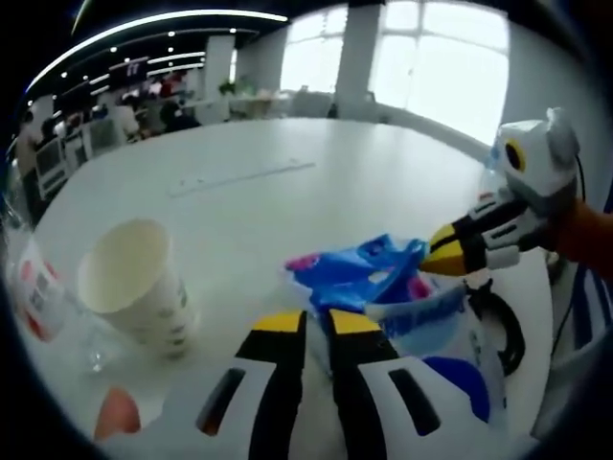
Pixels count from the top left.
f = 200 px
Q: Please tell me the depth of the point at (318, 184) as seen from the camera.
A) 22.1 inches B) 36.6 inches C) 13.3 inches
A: C) 13.3 inches
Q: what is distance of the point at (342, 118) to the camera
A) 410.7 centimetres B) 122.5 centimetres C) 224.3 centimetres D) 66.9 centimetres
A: B) 122.5 centimetres
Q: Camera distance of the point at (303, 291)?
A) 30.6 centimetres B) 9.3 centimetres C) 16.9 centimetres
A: C) 16.9 centimetres
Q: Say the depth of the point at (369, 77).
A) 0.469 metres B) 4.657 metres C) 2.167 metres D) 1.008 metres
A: C) 2.167 metres
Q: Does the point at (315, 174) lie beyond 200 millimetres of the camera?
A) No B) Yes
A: B) Yes
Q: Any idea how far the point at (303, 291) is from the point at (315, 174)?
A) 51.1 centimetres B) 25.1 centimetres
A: B) 25.1 centimetres
